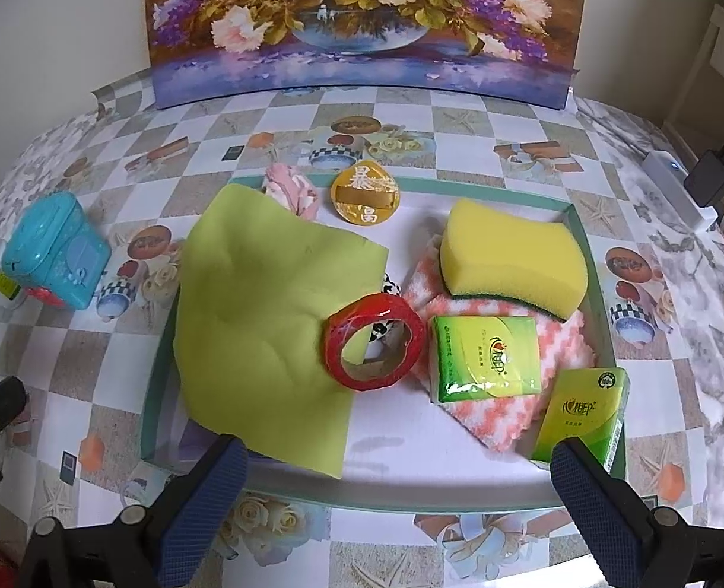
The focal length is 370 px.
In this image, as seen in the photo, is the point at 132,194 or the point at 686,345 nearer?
the point at 686,345

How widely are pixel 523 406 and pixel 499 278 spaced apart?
0.077m

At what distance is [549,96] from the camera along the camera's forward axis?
0.390 meters

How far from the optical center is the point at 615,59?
381 mm

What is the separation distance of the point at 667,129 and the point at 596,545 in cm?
68.9

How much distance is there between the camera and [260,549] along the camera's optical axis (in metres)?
0.169

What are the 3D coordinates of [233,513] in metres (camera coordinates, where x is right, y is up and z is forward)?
(-0.081, -0.129, 0.181)

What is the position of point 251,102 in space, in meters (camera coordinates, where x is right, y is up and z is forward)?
(-0.149, 0.255, 0.419)

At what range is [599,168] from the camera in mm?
333

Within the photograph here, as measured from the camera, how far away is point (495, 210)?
9.29 inches

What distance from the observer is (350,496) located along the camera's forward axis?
0.184 meters

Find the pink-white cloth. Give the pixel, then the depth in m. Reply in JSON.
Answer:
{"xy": [485, 411], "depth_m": 0.188}

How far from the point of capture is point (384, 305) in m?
0.187

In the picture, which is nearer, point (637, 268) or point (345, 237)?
point (345, 237)

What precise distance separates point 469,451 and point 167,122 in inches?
20.97

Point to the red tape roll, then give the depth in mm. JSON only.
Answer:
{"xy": [375, 349], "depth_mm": 230}

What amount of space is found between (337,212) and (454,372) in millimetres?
169

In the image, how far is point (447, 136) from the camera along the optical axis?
0.352 m

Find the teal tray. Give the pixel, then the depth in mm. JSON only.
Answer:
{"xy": [604, 326], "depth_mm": 206}

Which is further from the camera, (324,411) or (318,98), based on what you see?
(318,98)
